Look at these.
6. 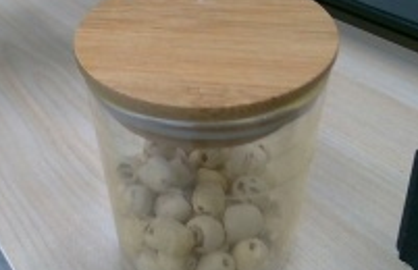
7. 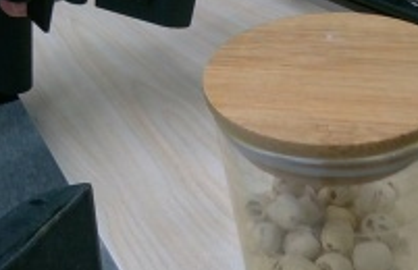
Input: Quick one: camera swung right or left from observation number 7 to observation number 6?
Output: right
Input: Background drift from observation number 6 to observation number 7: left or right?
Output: right
